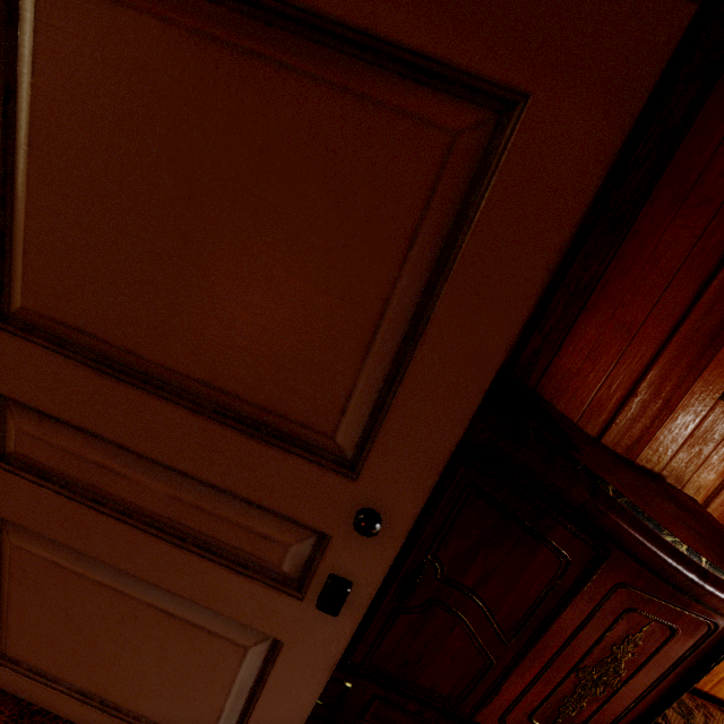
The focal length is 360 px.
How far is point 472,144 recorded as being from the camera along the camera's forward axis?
53cm

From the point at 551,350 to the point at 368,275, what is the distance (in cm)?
93

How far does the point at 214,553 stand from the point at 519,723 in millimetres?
1079

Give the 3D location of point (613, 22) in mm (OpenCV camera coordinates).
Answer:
(321, -434, 462)

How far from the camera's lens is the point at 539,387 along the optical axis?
4.30 feet

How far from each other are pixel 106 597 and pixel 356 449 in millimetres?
823

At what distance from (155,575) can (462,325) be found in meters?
0.94

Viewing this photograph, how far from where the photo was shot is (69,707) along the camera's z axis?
1134 mm

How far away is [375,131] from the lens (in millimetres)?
539

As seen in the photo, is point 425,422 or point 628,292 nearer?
point 425,422

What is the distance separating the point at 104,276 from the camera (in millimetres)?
677

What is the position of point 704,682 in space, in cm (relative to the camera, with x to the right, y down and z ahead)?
(149, 140, 158)

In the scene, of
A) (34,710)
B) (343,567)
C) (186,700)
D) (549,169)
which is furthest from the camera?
(34,710)

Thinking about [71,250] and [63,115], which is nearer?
[63,115]

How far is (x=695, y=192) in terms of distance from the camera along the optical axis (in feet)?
3.51

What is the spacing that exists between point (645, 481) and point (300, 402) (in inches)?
48.5

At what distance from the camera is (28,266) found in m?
0.69

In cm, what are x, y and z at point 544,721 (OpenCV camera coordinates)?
(55, 108, 108)

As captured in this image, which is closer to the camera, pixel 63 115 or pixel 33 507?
pixel 63 115

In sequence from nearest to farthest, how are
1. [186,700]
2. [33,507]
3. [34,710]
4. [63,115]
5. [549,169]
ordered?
[549,169] → [63,115] → [33,507] → [186,700] → [34,710]

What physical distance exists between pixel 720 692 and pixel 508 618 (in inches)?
59.7

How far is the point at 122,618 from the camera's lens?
964 mm

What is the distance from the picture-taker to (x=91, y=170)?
622 mm
